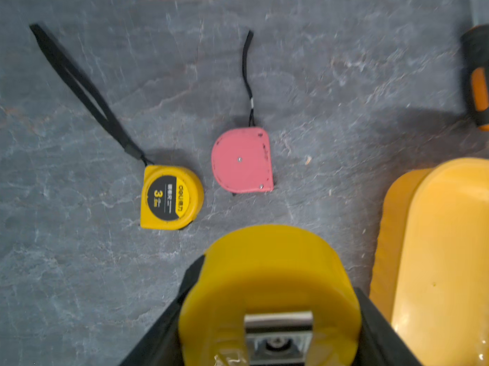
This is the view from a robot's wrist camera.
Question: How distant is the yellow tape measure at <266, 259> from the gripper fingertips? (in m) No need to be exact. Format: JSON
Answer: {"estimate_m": 0.04}

